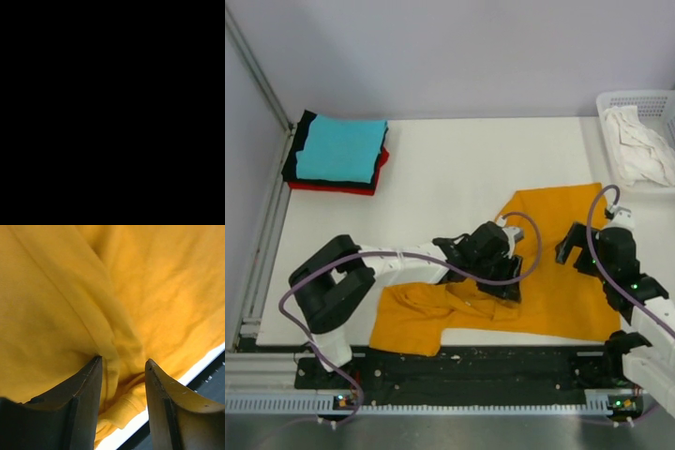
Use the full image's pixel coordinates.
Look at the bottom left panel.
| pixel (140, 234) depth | 5.6 inches |
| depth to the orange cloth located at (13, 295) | 4.8 inches |
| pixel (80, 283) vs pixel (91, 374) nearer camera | Pixel (91, 374) |
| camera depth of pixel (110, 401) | 6.8 inches |
